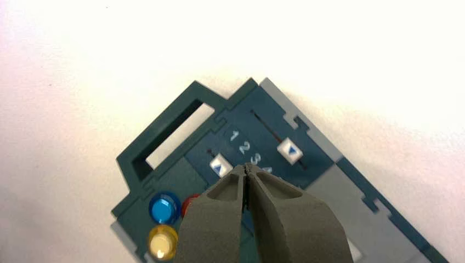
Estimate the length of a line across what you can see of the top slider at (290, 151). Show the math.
Physical size ≈ 2.1 cm
Opposite edges: (281, 143), (298, 159)
Size in the image = √((298 - 281)² + (159 - 143)²) = 23 px
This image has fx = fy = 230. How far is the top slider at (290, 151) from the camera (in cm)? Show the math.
Distance from the camera = focal length · physical size / size in the image = 230 · 2.1 / 23 = 21.0 cm
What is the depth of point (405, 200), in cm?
27.8
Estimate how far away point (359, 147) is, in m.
0.289
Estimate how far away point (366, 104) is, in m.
0.290
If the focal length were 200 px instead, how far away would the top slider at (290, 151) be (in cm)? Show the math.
Distance from the camera = focal length · physical size / size in the image = 200 · 2.1 / 23 = 18.3 cm
